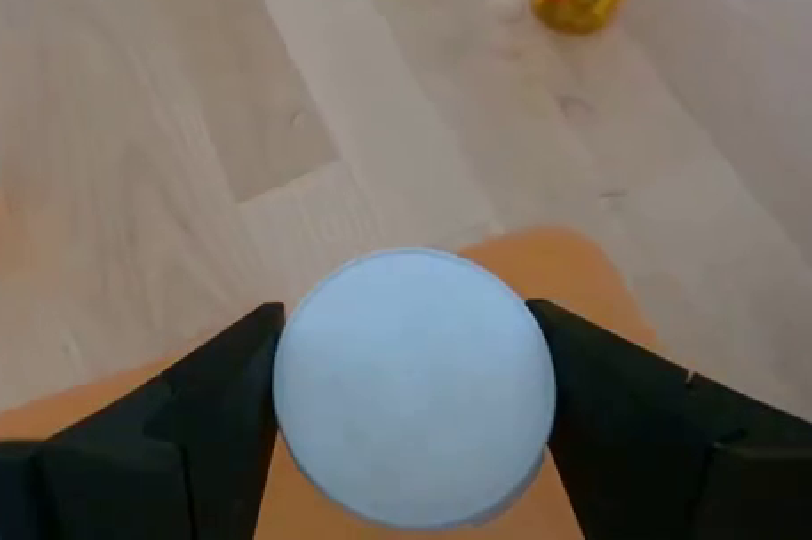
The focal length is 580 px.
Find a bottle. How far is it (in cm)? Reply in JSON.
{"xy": [416, 386], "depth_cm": 8.8}
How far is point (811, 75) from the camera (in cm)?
23.8
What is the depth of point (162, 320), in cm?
22.2
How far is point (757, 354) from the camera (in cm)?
20.1
